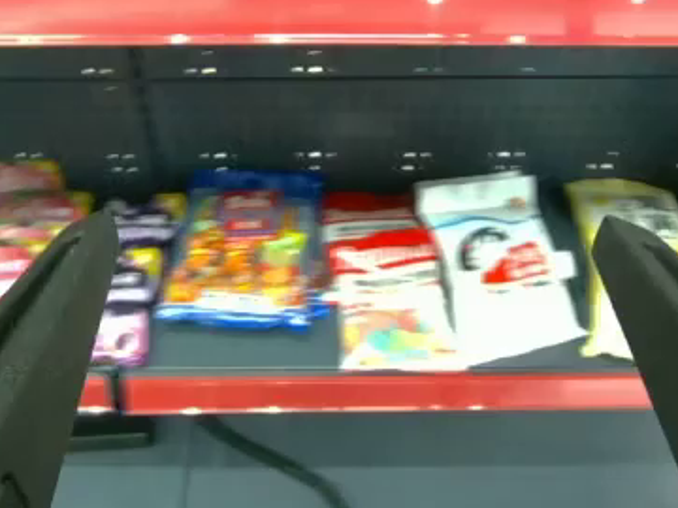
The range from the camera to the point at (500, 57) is 70.8 cm.
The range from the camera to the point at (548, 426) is 102.0 cm.
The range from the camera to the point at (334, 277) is 68.0 cm.
